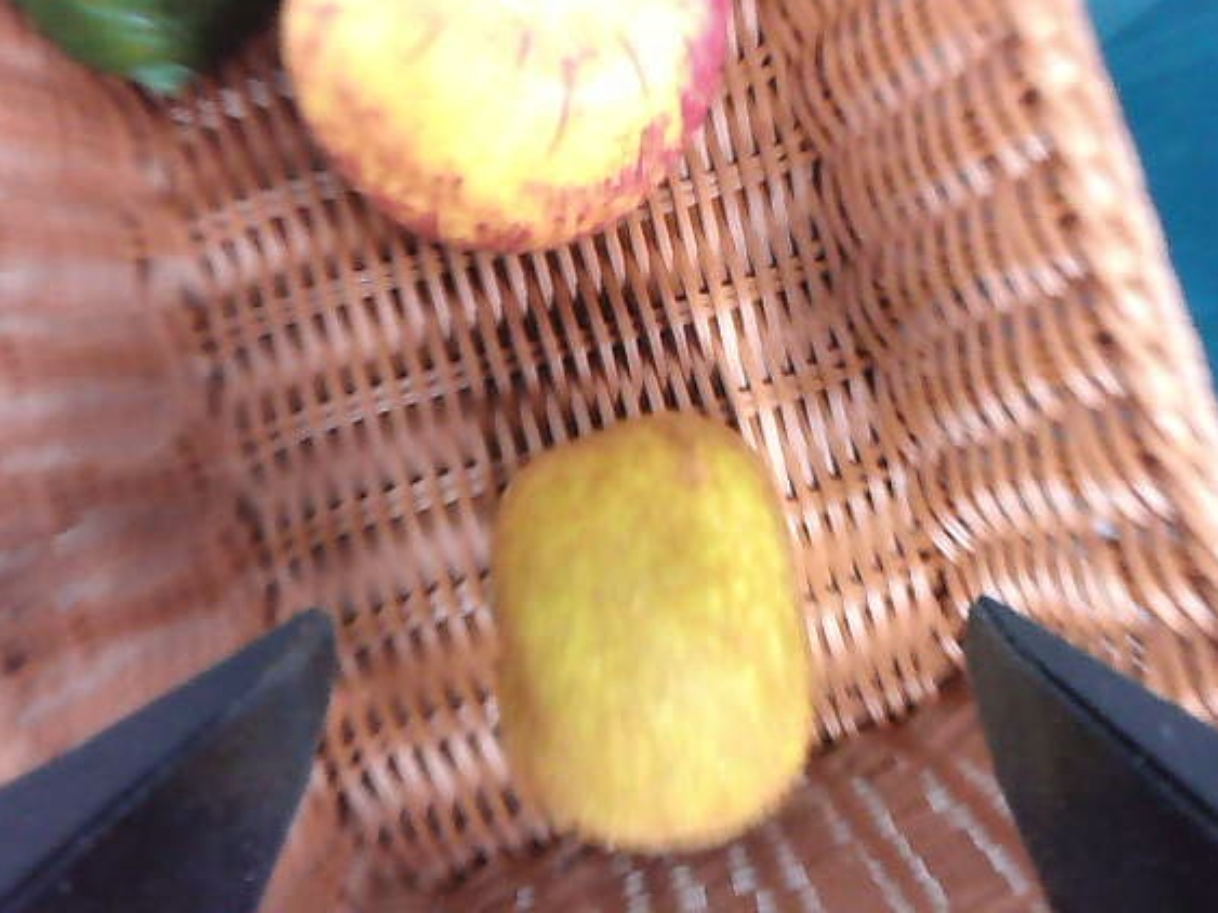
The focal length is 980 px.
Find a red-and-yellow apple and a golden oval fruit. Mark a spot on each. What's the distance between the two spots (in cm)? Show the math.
Red-and-yellow apple: pixel (502, 46), depth ≈ 13.7 cm
Golden oval fruit: pixel (641, 609), depth ≈ 15.0 cm
Difference across the image ≈ 8.4 cm
Depth difference = 15.0 - 13.7 = 1.3 cm
Straight-line distance = √(difference across the image² + depth difference²) = √(8.4² + 1.3²) = 8.5 cm
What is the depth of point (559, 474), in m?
0.155
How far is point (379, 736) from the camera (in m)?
0.193
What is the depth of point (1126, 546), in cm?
16.7
